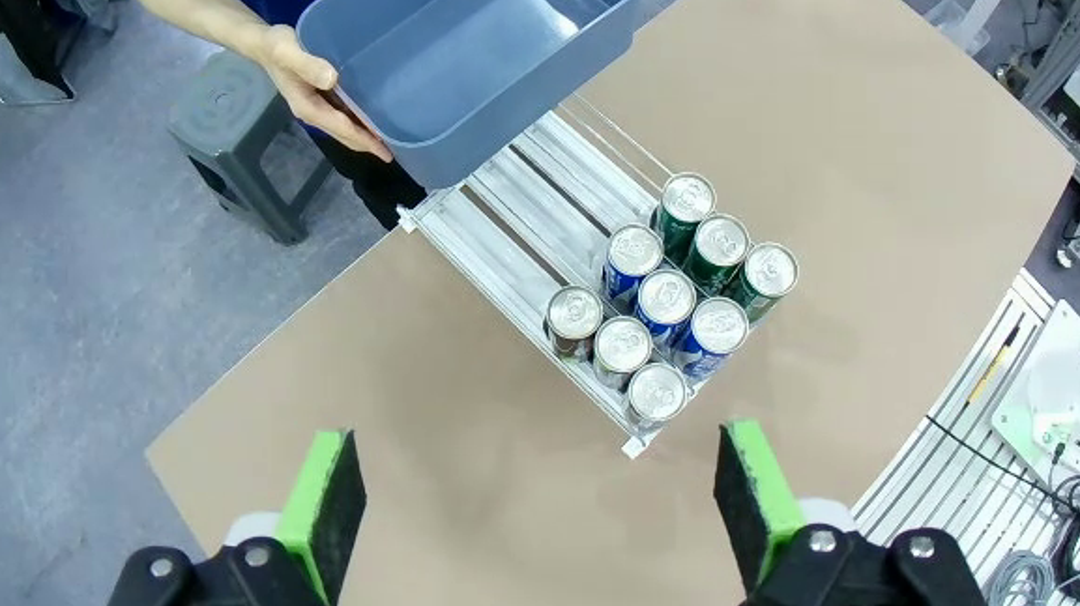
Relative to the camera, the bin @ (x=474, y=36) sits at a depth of 0.642 m.
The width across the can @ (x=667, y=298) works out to 0.052 m.
